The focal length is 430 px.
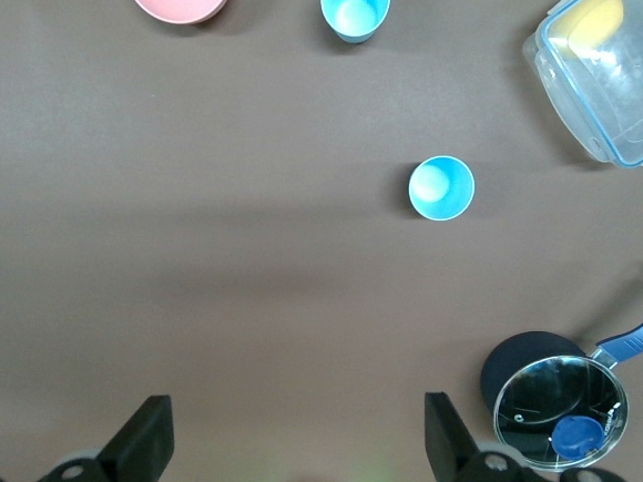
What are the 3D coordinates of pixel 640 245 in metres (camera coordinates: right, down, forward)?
(0.433, 0.006, 0.570)

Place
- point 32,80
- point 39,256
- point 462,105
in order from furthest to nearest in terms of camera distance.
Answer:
point 39,256 → point 32,80 → point 462,105

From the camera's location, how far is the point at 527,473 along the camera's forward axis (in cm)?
10.1

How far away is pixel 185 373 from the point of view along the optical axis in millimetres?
668

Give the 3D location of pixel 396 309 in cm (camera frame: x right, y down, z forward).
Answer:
(10.8, 9.9, 61.9)

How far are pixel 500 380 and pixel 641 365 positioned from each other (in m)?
0.226

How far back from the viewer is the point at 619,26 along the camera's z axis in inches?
18.49

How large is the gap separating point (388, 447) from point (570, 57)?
0.594m

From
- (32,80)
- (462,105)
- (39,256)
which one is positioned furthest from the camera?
(39,256)

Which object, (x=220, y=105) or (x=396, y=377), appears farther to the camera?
(x=396, y=377)

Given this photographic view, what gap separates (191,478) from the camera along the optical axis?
71.2cm

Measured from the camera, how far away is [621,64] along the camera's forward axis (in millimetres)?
479

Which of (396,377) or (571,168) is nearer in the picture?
(571,168)

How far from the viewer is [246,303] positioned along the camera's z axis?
0.634 m

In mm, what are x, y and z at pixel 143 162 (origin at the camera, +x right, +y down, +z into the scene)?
(-248, -110, 600)

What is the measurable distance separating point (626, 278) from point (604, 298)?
1.55 inches

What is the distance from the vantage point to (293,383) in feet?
2.159

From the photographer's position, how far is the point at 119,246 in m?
0.630

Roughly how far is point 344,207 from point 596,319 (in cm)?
39.4

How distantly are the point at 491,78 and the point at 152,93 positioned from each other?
44.6cm

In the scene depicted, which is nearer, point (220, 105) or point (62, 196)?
point (220, 105)

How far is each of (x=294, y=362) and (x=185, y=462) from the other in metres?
0.264

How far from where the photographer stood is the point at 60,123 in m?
0.597
